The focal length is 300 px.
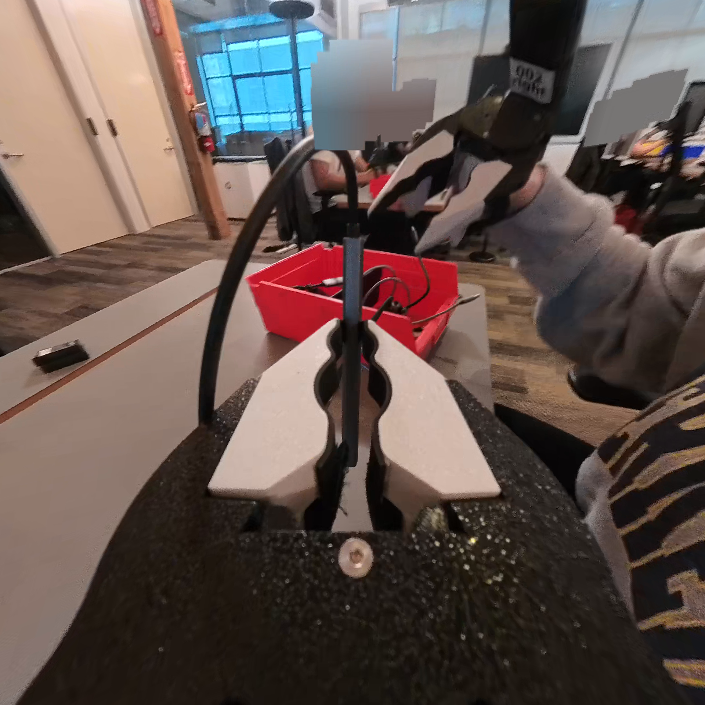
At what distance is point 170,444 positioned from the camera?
0.336 m

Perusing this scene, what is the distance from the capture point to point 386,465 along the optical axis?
0.229 feet

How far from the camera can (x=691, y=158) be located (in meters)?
2.240

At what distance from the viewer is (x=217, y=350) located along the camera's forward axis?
0.093 meters

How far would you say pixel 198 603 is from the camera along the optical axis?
0.146 ft

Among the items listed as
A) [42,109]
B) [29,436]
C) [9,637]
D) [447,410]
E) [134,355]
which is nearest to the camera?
[447,410]

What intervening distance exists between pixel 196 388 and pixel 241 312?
0.221 metres

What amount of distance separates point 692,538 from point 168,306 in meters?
0.767

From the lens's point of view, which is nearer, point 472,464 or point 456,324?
point 472,464

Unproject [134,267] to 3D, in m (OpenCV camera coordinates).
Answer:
(-2.099, -0.815, 2.849)

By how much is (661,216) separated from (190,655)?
110.85 inches

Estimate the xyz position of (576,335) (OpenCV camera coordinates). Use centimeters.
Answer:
(27.3, -2.1, 36.0)

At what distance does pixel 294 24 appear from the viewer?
266.8 centimetres

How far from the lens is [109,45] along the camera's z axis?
3.293m

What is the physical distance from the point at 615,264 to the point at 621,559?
0.895ft

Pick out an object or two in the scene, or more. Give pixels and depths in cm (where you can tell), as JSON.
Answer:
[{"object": "red bin", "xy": [301, 309], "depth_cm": 44.0}, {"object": "hub", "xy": [351, 290], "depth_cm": 13.8}, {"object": "grey table", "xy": [114, 419], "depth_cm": 36.8}, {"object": "thick black cable", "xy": [228, 282]}, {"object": "small black block", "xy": [61, 356], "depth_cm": 45.1}]

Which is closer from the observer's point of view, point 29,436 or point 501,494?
point 501,494

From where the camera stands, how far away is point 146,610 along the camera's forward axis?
0.143ft
